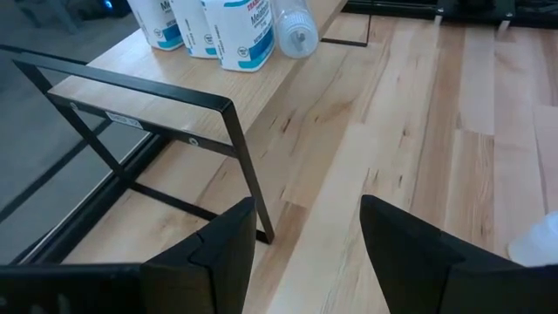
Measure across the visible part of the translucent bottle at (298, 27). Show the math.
Actual size ≈ 3.2 cm
Opposite edges: (276, 30), (315, 25)
Size in pixels = √((315 − 276)² + (30 − 25)²) = 39 px
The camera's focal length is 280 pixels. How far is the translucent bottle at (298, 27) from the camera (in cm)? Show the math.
Distance from the camera = focal length × actual size / size in pixels = 280 × 3.2 / 39 = 23.0 cm
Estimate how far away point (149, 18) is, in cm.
24.6
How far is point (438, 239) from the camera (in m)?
0.069
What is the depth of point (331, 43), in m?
0.526
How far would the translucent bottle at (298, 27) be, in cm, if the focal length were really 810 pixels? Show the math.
Distance from the camera = focal length × actual size / size in pixels = 810 × 3.2 / 39 = 66.5 cm
